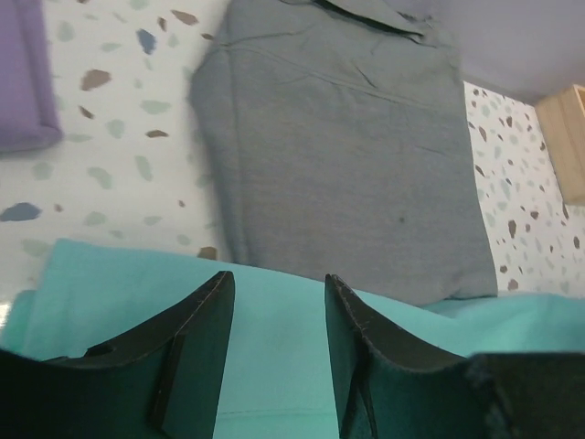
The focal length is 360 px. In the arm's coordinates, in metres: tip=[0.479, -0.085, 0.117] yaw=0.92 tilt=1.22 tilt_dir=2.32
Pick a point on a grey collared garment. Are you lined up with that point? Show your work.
Grey collared garment: at (327, 102)
Going straight down, the gripper lands at: (215, 306)
Error right in the image ~ 0.076 m
Error up in the image ~ 0.171 m
Image right, in the arm's axes = (cos(yaw), sin(yaw)) = (cos(0.92), sin(0.92)) = (0.606, 0.796)
Image up, in the arm's axes = (-sin(yaw), cos(yaw)) = (-0.796, 0.606)
Move = error right * image right + error up * image up = 0.076 * (0.606, 0.796) + 0.171 * (-0.796, 0.606) = (-0.090, 0.164) m
Goal = tip + move = (0.479, -0.085) + (-0.090, 0.164) = (0.389, 0.079) m
Distance to move = sqrt((-0.090)**2 + 0.164**2) = 0.187 m
Lined up (within 0.02 m)? 0.187 >= 0.02, so no
